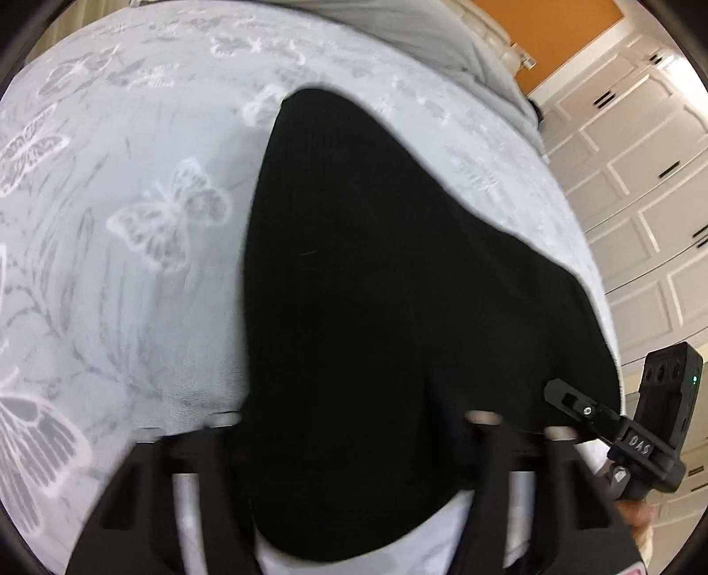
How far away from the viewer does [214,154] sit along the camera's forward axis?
148 mm

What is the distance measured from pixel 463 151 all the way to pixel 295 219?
1.148 feet

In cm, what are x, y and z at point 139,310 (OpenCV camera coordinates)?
(-10.0, 0.6, 9.9)

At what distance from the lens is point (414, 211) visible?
186mm

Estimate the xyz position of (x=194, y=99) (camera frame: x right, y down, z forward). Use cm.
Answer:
(-13.5, -16.7, 15.6)

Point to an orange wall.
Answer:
(552, 26)

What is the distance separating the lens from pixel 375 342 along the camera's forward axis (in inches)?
4.68

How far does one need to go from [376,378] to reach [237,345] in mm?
65

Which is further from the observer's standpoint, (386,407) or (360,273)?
(360,273)

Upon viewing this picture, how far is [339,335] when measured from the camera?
114mm

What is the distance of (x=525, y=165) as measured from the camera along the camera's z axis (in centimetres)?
60.7

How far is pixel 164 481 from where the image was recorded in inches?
1.85

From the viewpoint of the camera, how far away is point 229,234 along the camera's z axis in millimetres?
135

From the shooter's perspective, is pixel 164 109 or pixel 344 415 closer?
pixel 344 415

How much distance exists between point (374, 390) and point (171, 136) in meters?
0.206

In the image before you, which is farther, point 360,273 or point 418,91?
point 418,91

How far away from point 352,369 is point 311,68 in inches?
14.36

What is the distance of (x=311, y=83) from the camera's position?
0.788 feet
